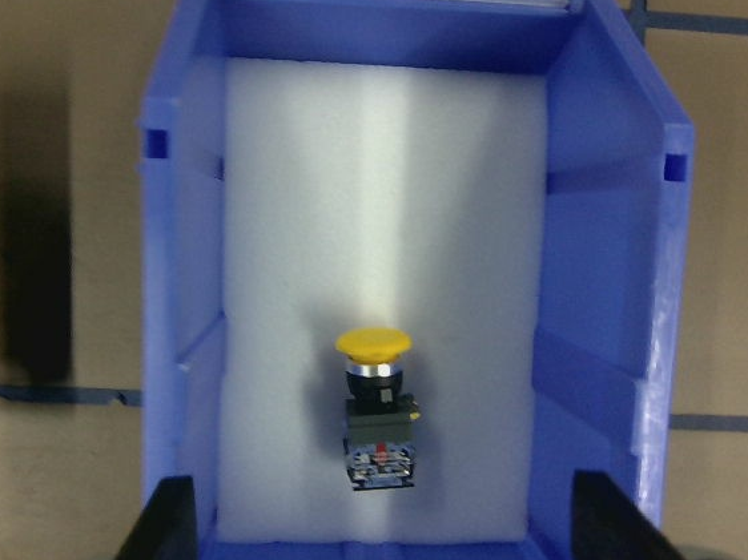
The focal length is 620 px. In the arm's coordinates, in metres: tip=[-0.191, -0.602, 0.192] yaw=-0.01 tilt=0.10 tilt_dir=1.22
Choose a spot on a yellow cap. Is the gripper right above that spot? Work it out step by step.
Yellow cap: at (377, 345)
Where the gripper would land: (347, 372)
Error right in the image ≈ 0.016 m
Error up in the image ≈ 0.013 m
Image right, in the arm's axes = (cos(yaw), sin(yaw)) = (cos(-0.01), sin(-0.01)) = (1.000, -0.010)
Image up, in the arm's axes = (-sin(yaw), cos(yaw)) = (0.010, 1.000)
Move = error right * image right + error up * image up = 0.016 * (1.000, -0.010) + 0.013 * (0.010, 1.000) = (0.016, 0.013) m
Goal = tip + move = (-0.191, -0.602) + (0.016, 0.013) = (-0.175, -0.589) m
Length of the move = sqrt(0.016^2 + 0.013^2) = 0.021 m
Lined up (within 0.02 m)? 0.021 >= 0.02, so no
